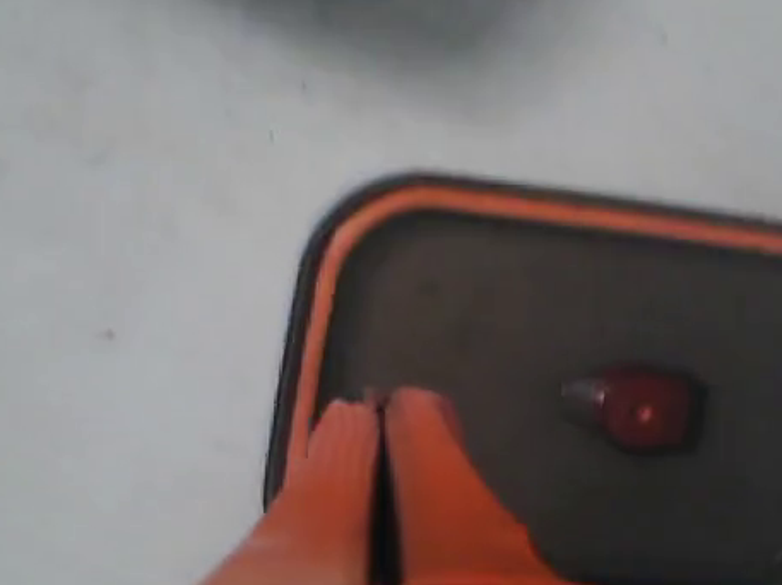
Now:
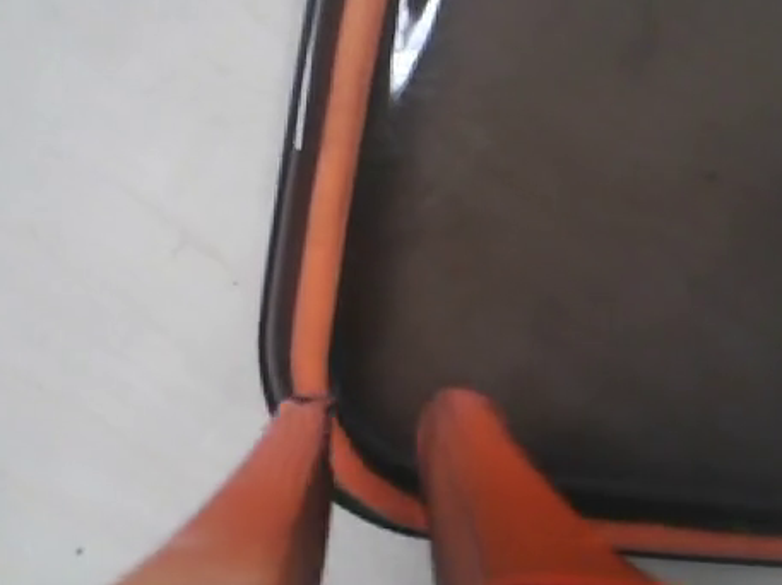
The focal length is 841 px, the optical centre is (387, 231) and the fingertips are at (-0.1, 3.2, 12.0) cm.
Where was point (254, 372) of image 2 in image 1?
[254, 487]
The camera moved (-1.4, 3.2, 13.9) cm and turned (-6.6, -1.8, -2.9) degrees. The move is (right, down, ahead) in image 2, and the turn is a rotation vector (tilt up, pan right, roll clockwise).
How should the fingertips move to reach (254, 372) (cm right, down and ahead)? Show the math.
Match in image 1: (254, 487)
Lens distortion: too large to triangulate
Estimated depth ≈ 15.5 cm
Right of the camera = (x - centre x) * depth / focal length = (254 - 387) * 15.5 / 841 = -2.5 cm
Down from the camera = (y - centre y) * depth / focal length = (372 - 231) * 15.5 / 841 = 2.6 cm
Offset = (right, down, depth) - fingertips = (-2.5, 2.6, 15.5) - (-0.1, 3.2, 12.0) = (-2.4, -0.6, 3.5) cm
Between the fingers? no
